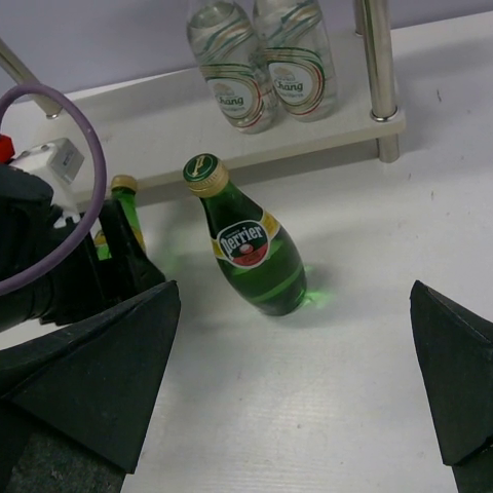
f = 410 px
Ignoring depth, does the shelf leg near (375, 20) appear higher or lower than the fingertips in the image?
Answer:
higher
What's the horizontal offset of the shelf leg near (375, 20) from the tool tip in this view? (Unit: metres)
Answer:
right by 0.060 metres
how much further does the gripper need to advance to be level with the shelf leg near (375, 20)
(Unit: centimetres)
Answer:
approximately 27.6 centimetres
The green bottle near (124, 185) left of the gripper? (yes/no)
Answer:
yes
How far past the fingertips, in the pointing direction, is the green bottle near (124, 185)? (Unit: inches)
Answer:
approximately 9.6 inches
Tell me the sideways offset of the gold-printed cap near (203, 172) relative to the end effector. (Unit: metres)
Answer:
left by 0.063 metres
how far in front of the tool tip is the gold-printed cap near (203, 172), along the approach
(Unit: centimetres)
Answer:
approximately 12.2 centimetres
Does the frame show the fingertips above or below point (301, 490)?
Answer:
above
